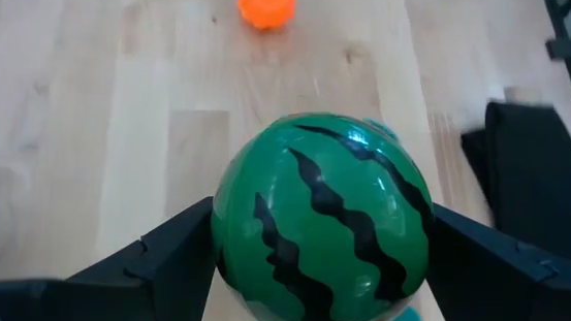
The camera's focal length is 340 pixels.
<question>Which is at less depth: the spot at pixel x=234, y=104 or the dark green striped ball at x=321, y=222?</question>
<answer>dark green striped ball at x=321, y=222</answer>
<question>Between the spot at pixel x=485, y=157 and the spot at pixel x=483, y=298, which is nearer the lens?</question>
<answer>spot at pixel x=483, y=298</answer>
<question>What's the depth of the spot at pixel x=128, y=82 in this frame (inches)? Just the number.</question>
<answer>10.7</answer>
<question>Which of the spot at pixel x=39, y=139 and the spot at pixel x=341, y=130 is the camera farther from?</question>
<answer>spot at pixel x=39, y=139</answer>
